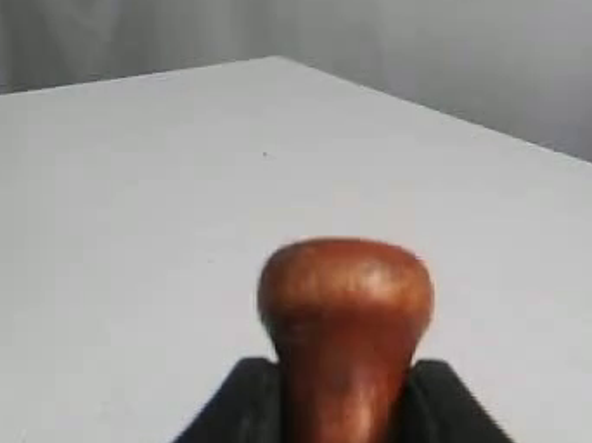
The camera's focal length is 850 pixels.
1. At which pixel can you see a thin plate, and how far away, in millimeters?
Not in this picture.
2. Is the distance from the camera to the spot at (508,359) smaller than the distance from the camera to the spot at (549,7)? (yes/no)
Yes.
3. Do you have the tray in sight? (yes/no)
No.
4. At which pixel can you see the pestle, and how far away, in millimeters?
(345,301), 108mm
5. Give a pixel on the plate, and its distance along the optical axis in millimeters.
No plate in view.
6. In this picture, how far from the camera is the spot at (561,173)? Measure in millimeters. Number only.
657
